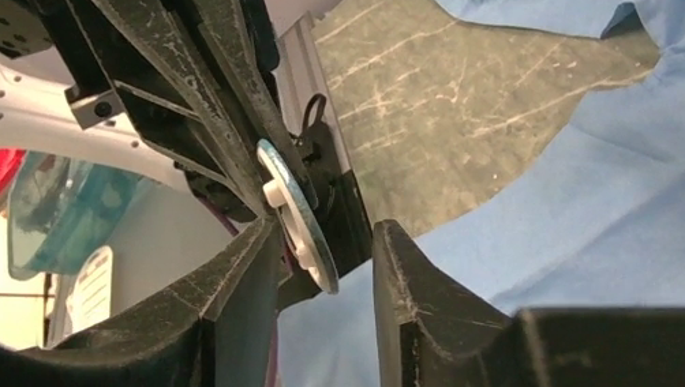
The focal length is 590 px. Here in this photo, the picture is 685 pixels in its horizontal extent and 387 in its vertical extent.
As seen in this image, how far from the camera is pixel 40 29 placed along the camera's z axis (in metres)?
0.280

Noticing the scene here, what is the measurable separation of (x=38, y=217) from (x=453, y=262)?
0.682 metres

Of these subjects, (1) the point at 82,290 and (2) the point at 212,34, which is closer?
(2) the point at 212,34

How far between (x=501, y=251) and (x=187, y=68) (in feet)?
0.975

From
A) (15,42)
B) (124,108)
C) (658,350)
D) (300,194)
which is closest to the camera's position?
(658,350)

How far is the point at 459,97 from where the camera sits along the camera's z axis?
50.7 centimetres

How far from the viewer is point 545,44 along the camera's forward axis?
1.522 feet

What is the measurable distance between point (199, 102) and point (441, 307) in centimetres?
9.9

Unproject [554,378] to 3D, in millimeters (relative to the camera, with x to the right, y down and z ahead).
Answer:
(11, 10, 32)

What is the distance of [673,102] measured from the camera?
1.142ft

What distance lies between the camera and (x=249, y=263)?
109 mm

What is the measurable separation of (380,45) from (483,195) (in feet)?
0.789

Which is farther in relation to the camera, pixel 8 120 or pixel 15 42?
pixel 8 120

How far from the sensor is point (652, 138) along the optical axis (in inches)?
13.46

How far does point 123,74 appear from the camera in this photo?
191 millimetres

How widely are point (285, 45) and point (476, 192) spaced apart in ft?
1.290

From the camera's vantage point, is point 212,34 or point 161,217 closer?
point 212,34

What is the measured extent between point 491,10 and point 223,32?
1.321 ft

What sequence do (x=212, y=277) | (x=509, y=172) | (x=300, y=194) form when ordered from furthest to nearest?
(x=509, y=172) → (x=300, y=194) → (x=212, y=277)

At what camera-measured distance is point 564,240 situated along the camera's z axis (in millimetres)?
363

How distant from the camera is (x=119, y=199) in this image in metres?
0.862

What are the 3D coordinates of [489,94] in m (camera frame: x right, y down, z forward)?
(0.121, -0.082, 0.485)

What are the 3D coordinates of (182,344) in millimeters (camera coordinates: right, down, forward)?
(-19, 18, 72)
